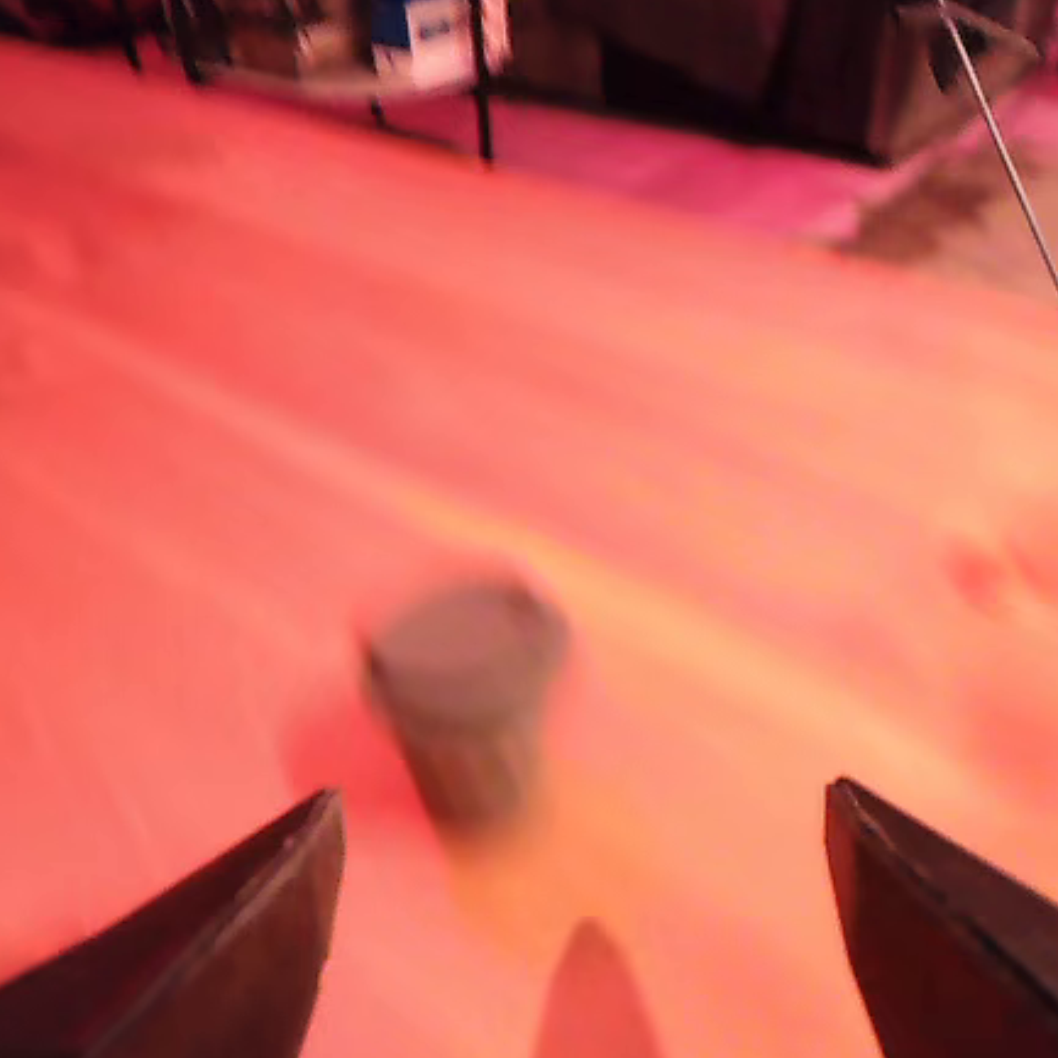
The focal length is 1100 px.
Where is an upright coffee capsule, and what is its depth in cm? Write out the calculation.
Location: (465, 695)
Edge pixels: (398, 745), (564, 661)
Size in the image = √((564 − 398)² + (745 − 661)²) = 186 px
Actual size ≈ 2.9 cm
Distance = focal length × actual size / size in the image = 1100 × 2.9 / 186 = 17.2 cm
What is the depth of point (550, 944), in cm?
17.7
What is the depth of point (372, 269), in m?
0.371
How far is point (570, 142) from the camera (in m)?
2.670
